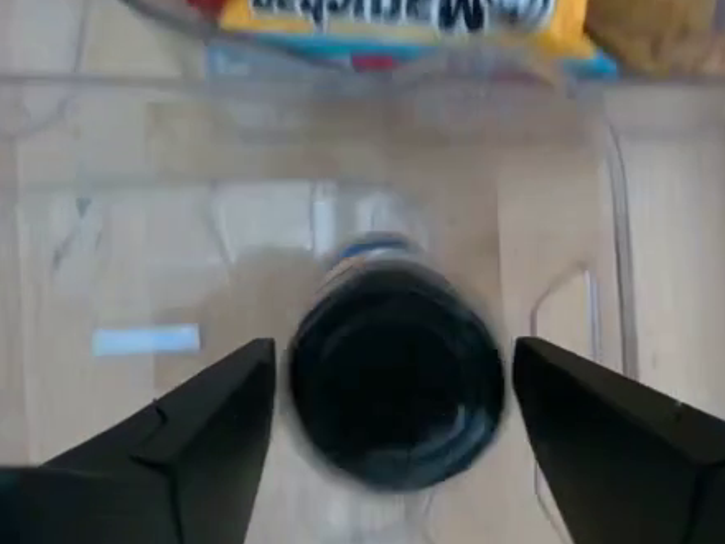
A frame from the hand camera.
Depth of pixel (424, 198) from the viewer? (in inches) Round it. 8
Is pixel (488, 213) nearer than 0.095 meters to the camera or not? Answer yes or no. no
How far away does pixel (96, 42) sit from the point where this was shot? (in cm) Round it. 19
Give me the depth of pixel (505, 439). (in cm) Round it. 21
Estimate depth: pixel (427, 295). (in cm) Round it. 9
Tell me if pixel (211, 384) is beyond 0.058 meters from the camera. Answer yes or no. yes
